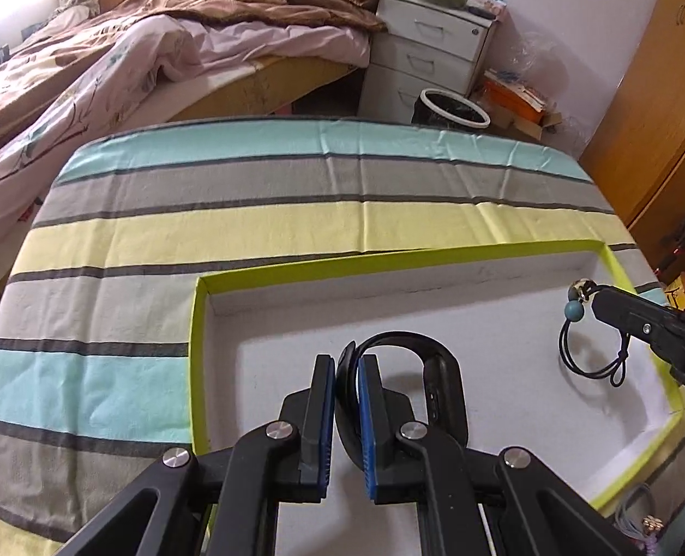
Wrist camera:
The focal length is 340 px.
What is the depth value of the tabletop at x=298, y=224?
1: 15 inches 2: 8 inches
2

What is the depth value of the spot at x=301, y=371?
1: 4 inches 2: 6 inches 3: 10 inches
2

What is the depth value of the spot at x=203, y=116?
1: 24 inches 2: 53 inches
1

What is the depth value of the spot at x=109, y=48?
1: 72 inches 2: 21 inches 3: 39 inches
2

